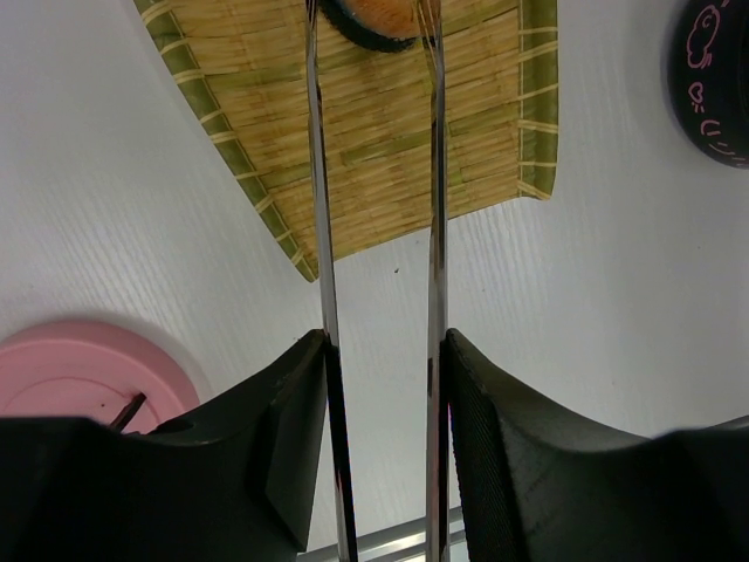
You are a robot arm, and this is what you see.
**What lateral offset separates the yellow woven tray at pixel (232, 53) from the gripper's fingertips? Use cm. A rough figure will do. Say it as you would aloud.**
left seven centimetres

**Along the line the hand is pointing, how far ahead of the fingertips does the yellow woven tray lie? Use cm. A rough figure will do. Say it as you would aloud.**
twelve centimetres

